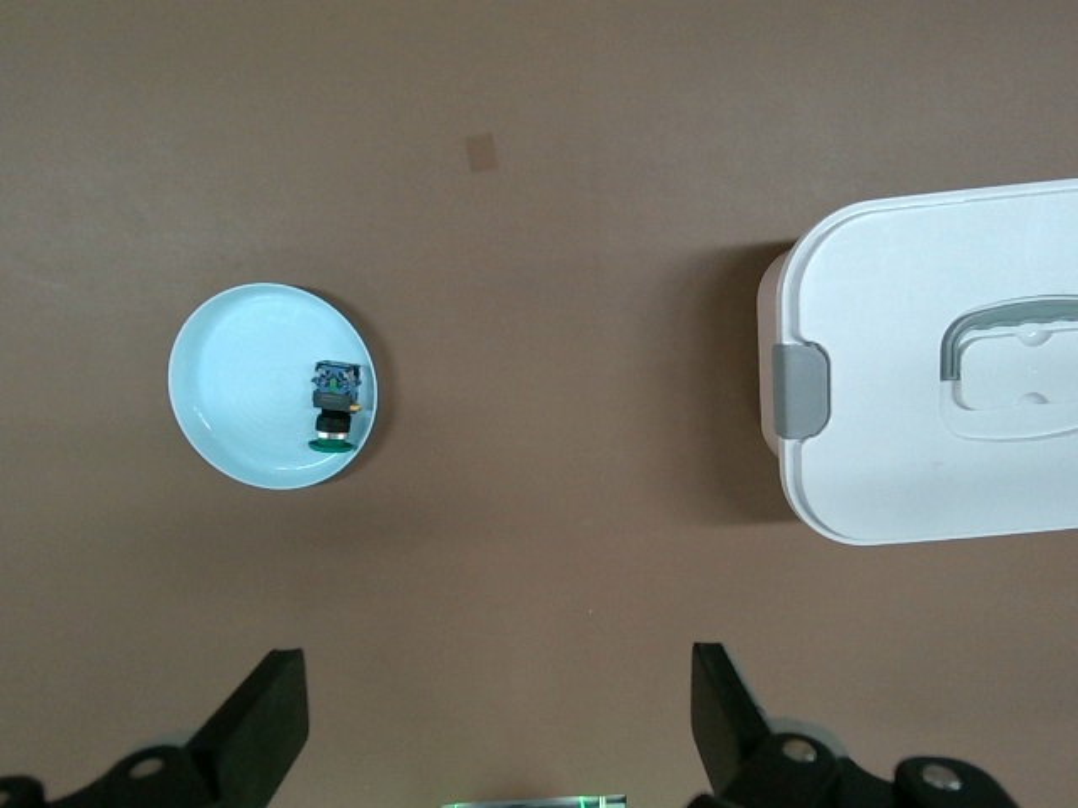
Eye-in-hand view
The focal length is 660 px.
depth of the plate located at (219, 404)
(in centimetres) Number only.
59.2

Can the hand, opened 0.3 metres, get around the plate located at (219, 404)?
yes

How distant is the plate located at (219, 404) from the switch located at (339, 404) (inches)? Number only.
4.8

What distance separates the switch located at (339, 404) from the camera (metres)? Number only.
0.564

